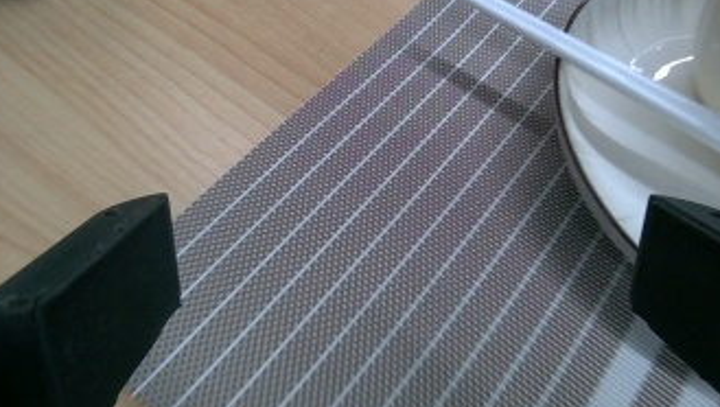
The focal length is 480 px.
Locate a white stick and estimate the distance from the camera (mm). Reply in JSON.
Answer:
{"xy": [640, 95], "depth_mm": 170}

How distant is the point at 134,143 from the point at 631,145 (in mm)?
204

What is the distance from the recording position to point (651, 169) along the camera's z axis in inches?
7.44

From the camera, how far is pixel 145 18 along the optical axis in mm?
224

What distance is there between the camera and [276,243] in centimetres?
17.7

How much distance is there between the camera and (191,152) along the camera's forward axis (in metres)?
0.193

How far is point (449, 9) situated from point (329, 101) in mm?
82

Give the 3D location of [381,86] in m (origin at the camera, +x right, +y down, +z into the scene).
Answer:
(0.010, -0.052, 0.210)

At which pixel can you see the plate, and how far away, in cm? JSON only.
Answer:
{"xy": [620, 128], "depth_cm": 19.6}

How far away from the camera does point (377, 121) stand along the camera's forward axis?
20.2 centimetres

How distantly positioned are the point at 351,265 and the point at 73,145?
0.125 meters

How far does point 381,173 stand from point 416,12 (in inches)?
3.67

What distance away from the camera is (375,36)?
0.732 feet

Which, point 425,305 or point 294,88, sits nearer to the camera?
point 425,305

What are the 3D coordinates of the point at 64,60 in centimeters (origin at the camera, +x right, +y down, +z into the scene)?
(-13.4, -6.5, 21.2)

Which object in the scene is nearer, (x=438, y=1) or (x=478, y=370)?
(x=478, y=370)

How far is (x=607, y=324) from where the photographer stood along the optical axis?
0.168 meters

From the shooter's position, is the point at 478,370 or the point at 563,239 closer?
the point at 478,370

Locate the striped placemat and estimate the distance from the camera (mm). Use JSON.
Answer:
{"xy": [379, 250], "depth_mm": 177}

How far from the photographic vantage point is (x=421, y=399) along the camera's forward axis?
0.512ft
